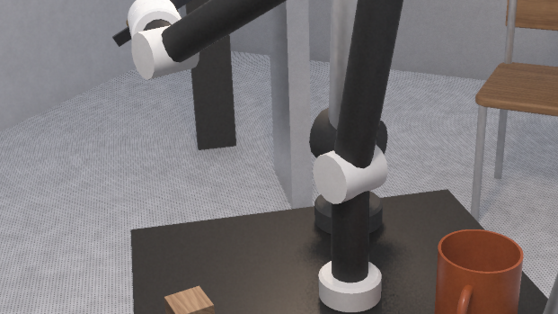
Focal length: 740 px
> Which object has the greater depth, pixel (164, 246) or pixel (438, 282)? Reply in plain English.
Between pixel (164, 246) and pixel (438, 282), the more distant from the lens is pixel (164, 246).
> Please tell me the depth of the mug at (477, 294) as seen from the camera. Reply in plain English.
The mug at (477, 294) lies at roughly 78.5cm from the camera.
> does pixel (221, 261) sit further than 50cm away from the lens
Yep.
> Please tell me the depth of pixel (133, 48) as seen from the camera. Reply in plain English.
In camera coordinates, pixel (133, 48) has a depth of 92.8cm.
